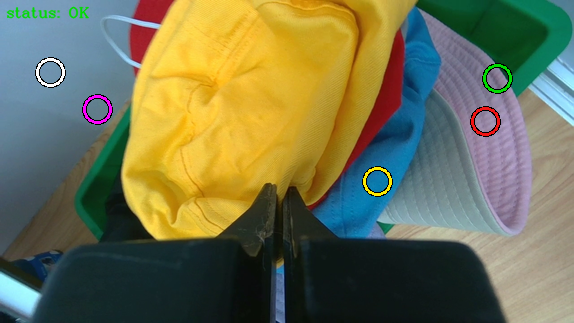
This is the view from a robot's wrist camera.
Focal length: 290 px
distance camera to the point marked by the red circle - 17.2 centimetres
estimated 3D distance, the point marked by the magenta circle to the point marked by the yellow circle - 33.4 centimetres
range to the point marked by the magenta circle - 34.0 centimetres
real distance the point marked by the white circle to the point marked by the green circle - 36.4 centimetres
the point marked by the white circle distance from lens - 26.9 centimetres
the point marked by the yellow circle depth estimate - 15.9 centimetres
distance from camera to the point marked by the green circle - 17.3 centimetres
